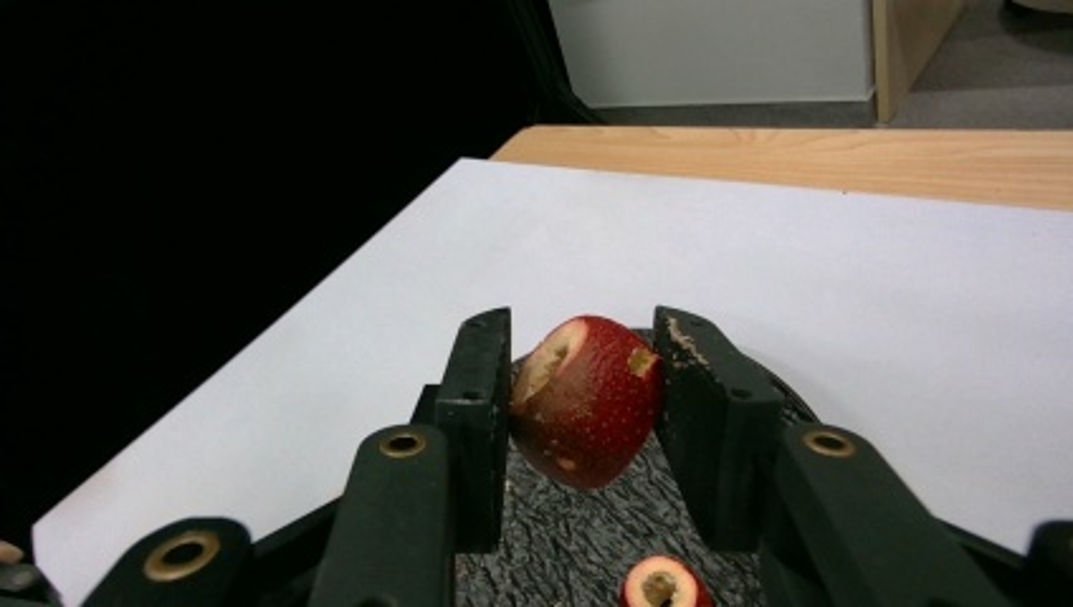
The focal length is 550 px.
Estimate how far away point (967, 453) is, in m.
0.205
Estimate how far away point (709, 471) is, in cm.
7.5
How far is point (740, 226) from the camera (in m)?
0.343
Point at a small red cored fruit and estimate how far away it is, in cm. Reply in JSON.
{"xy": [585, 395], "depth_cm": 8.7}
